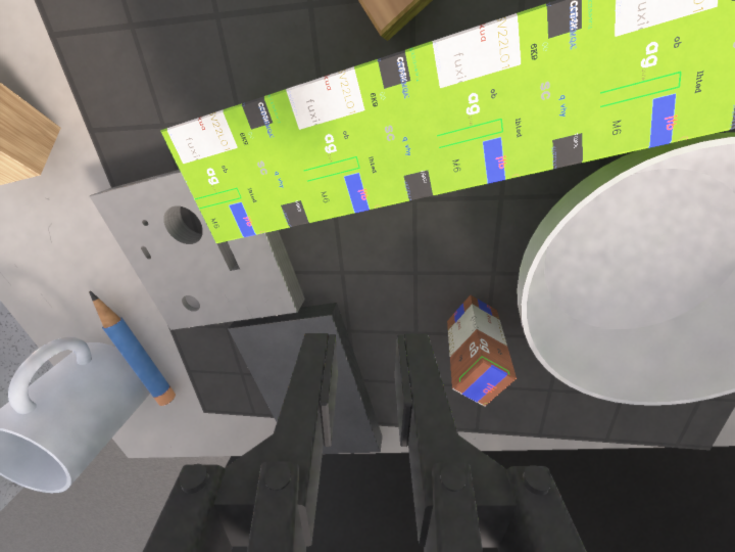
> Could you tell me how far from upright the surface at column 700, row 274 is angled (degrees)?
90 deg
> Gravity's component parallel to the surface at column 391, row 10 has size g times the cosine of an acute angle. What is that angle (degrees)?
90 deg
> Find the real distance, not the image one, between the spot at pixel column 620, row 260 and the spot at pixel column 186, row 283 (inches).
10.9 inches
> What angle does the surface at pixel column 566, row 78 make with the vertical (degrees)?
90 deg
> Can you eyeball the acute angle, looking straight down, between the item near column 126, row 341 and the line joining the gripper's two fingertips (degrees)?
74 deg
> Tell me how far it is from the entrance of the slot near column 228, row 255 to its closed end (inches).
0.4 inches
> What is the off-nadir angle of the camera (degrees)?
30 deg
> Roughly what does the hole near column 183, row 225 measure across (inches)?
1.0 inches
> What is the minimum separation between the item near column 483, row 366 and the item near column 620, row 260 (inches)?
0.5 inches
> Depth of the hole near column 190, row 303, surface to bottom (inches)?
0.2 inches
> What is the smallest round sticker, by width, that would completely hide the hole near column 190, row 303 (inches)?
0.5 inches
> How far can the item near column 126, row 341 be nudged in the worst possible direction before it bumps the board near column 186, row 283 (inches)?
2.1 inches
